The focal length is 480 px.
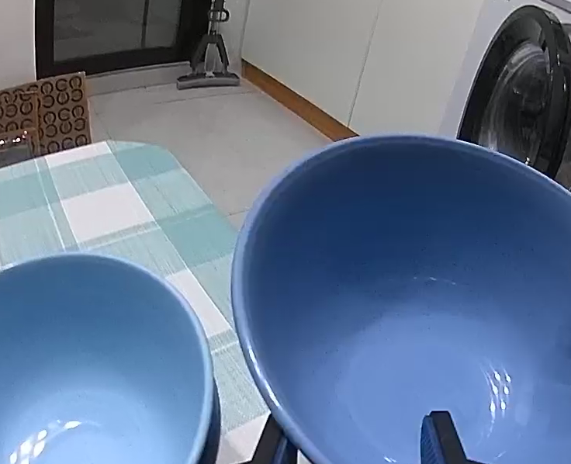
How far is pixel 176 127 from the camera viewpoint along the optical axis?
5.273 feet

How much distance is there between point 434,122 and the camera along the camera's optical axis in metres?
1.226

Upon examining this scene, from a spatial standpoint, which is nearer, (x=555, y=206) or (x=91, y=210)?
(x=555, y=206)

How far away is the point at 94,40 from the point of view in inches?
65.74

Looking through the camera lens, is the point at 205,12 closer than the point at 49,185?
No

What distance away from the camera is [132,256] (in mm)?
389

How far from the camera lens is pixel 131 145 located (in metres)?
0.541

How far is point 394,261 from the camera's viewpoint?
19.7 cm

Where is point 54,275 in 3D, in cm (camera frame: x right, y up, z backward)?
(-12.4, -1.9, -23.3)

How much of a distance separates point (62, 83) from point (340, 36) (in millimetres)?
861

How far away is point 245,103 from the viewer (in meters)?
1.834

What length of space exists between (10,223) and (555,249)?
442mm

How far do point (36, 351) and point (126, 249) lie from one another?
0.167 metres

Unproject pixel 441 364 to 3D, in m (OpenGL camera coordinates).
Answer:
(0.064, -0.054, -0.183)

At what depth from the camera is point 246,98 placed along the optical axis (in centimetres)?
187.6

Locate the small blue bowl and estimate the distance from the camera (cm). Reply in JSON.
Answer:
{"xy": [46, 399], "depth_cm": 23.6}

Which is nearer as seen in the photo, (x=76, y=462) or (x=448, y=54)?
(x=76, y=462)

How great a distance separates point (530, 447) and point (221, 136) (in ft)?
4.985

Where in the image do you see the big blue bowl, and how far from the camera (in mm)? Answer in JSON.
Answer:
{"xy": [441, 315], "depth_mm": 196}
